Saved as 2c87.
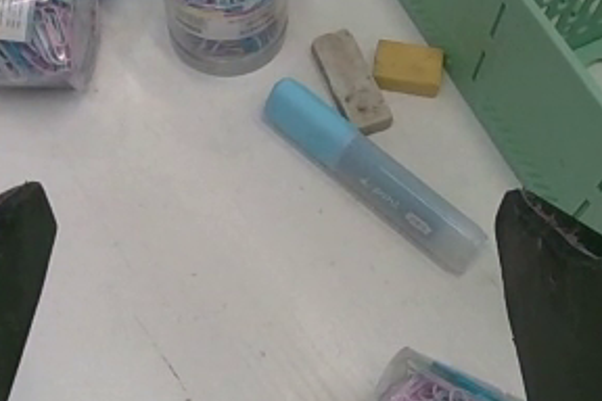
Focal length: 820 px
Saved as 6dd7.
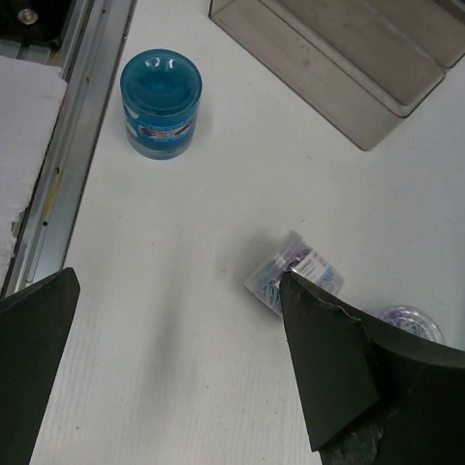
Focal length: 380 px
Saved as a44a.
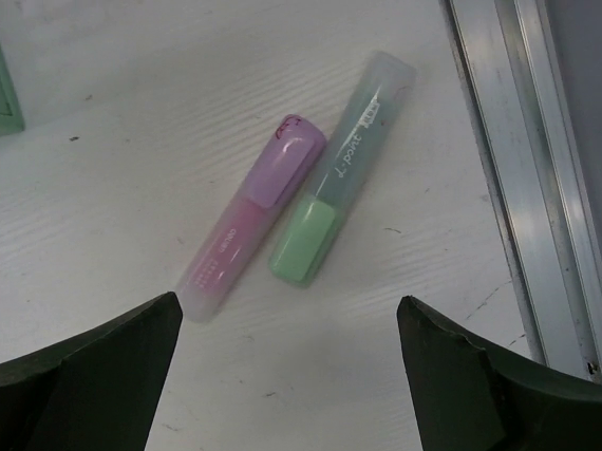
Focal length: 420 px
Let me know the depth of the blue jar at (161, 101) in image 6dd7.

29.5 cm

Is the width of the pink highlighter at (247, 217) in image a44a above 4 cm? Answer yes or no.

no

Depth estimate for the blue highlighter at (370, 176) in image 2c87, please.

36.1 cm

